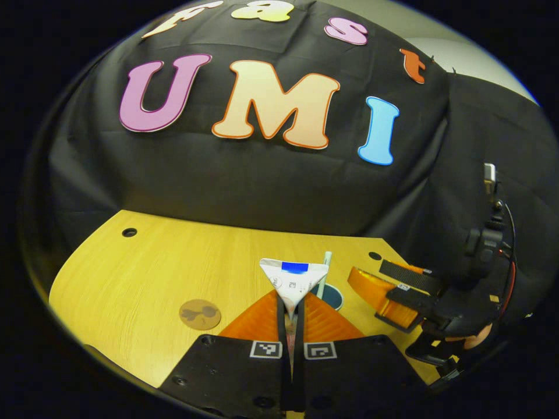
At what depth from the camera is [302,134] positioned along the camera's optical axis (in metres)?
0.508

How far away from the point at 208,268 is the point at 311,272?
377mm

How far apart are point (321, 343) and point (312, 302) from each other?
51 millimetres

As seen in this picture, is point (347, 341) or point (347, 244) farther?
point (347, 244)

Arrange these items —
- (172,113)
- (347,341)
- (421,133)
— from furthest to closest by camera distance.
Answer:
(421,133)
(172,113)
(347,341)

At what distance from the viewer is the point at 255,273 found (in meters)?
0.447

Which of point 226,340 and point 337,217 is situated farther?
point 337,217

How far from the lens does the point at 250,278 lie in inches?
16.85

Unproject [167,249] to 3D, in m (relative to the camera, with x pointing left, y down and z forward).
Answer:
(0.320, 0.125, 0.451)

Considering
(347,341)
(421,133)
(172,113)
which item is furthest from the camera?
(421,133)

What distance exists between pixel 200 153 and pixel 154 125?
18.9cm

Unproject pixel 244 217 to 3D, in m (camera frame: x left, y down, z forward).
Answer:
(0.120, 0.030, 0.626)

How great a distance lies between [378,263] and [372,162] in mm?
412

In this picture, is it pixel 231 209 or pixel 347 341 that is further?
pixel 231 209

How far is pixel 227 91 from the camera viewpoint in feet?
1.341

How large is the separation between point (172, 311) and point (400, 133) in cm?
90.9

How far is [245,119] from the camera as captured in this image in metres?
0.463

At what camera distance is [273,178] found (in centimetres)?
56.8

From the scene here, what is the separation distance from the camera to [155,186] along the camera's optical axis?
51.4 cm

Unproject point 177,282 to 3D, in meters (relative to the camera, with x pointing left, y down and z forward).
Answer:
(0.240, 0.188, 0.354)

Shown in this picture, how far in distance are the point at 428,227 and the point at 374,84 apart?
70.7 cm

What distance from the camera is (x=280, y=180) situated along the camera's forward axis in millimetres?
574

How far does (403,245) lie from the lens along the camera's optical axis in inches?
30.42
